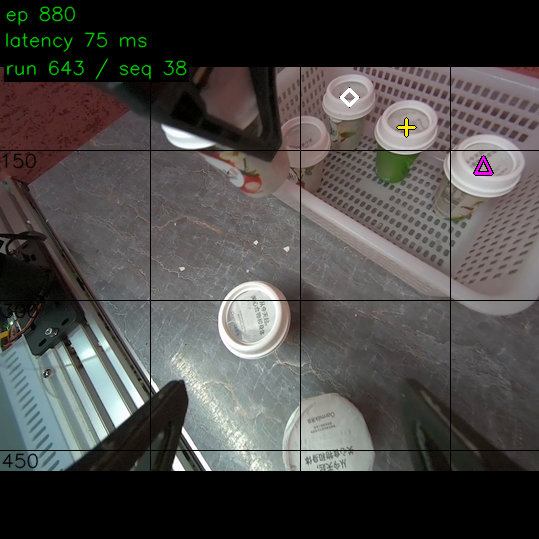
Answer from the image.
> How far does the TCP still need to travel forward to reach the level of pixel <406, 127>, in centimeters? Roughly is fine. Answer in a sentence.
The fingertips would come level with pixel <406, 127> after a forward move of 27 centimetres.
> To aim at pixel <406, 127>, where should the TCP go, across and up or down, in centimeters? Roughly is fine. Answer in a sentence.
Lining the jaws up with pixel <406, 127> requires a translation of 15 centimetres right and 11 centimetres up.
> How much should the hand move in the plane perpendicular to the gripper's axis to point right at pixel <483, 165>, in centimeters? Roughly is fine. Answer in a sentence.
In the plane normal to the approach direction, the tool must move to align with pixel <483, 165> by 22 centimetres right and 7 centimetres up.
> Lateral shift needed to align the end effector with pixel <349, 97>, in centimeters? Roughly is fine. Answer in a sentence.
The left/right gap between the gripper fingers and pixel <349, 97> measures 8 centimetres right.
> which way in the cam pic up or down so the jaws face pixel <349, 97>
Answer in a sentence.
In the camera picture, the jaws need to travel toward pixel <349, 97> by going up.
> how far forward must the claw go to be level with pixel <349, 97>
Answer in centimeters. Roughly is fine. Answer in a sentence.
Measured along the approach axis, the fingertips are short of pixel <349, 97> by 32 centimetres.
